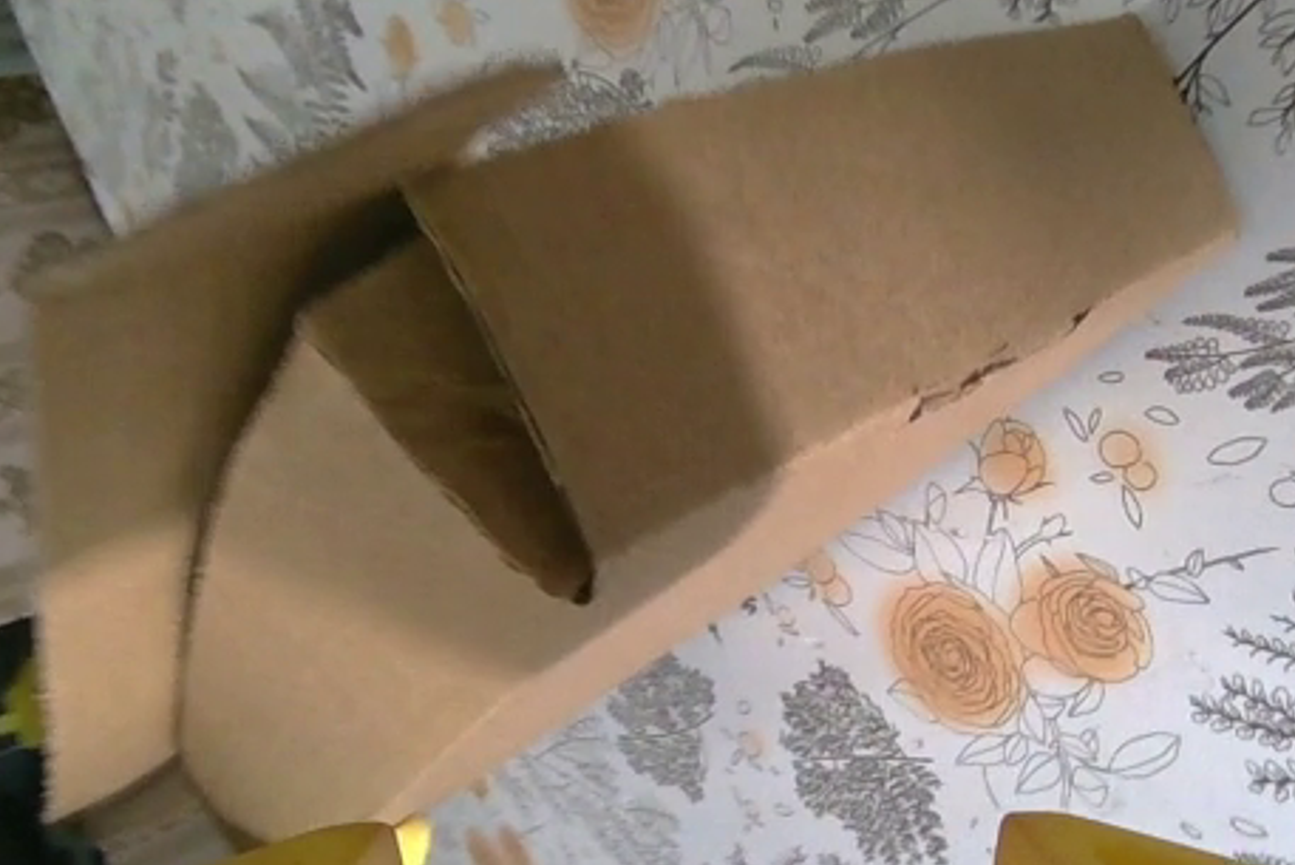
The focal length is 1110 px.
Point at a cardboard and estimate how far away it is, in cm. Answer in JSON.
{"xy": [675, 336], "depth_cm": 11.3}
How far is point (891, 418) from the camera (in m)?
0.131
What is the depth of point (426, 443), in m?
0.100
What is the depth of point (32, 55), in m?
0.705
